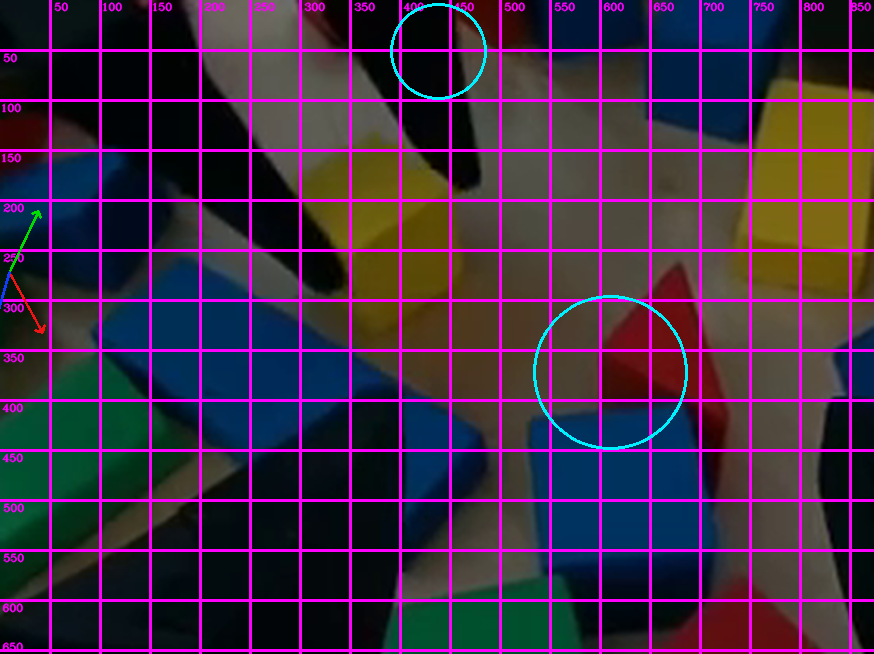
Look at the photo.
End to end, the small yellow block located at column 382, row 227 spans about 41 mm.
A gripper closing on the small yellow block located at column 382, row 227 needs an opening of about 28 mm.
